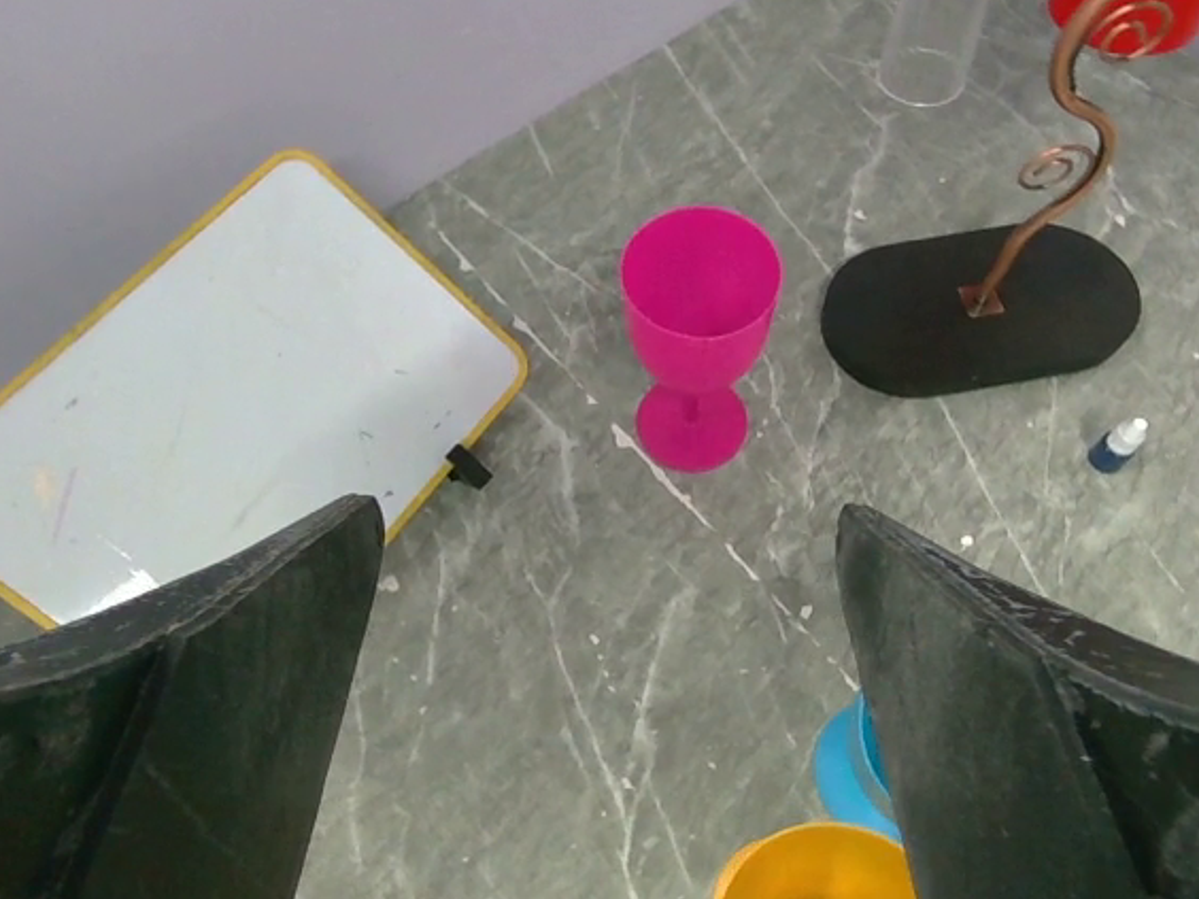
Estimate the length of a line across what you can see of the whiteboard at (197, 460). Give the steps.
Actual size ≈ 29.9 cm
Edges: (23, 610), (428, 263)
Size in the image = √((428 − 23)² + (610 − 263)²) = 533 px
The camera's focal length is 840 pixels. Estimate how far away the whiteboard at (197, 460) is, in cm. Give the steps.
Distance = focal length × actual size / size in the image = 840 × 29.9 / 533 = 47.1 cm
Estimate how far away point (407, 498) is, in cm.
52.1
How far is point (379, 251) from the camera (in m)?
0.534
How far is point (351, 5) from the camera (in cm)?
53.7
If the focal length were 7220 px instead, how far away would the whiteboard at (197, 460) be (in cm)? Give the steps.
Distance = focal length × actual size / size in the image = 7220 × 29.9 / 533 = 405.0 cm
